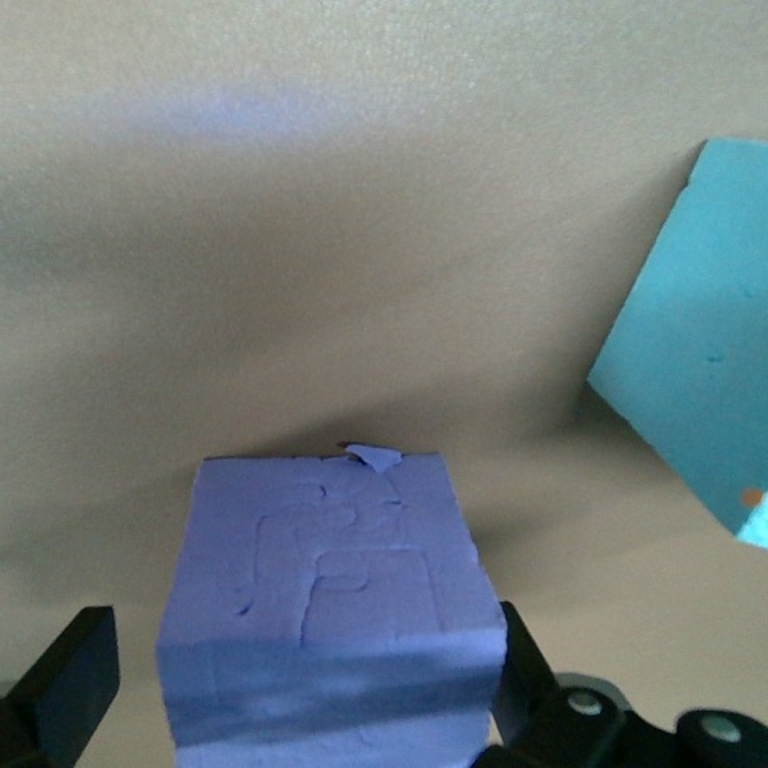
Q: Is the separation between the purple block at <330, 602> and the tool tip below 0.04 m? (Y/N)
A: N
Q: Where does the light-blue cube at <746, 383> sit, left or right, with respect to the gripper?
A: Right, I think.
